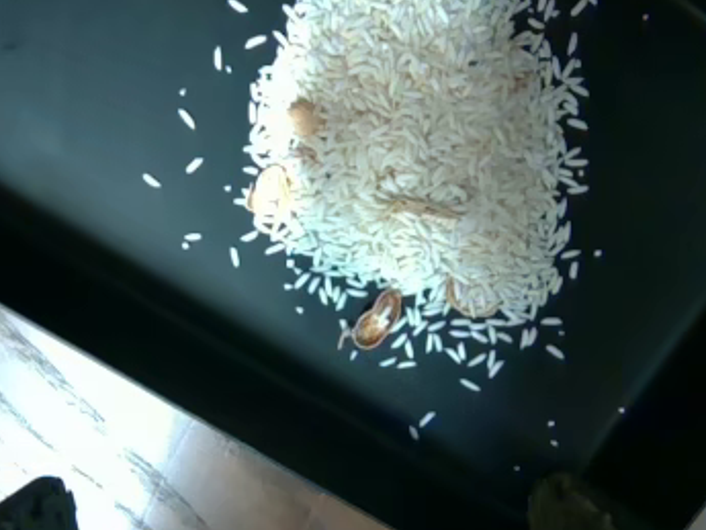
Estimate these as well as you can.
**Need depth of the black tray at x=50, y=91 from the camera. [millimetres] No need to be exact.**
194 mm

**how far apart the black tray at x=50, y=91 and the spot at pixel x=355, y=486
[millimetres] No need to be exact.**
148 mm

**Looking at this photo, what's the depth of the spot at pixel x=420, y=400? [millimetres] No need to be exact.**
222 mm

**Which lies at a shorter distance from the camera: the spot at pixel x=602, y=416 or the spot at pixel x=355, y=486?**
The spot at pixel x=355, y=486

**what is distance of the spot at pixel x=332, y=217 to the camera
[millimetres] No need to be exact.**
206 mm

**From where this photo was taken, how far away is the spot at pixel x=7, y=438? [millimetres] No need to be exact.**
214 mm

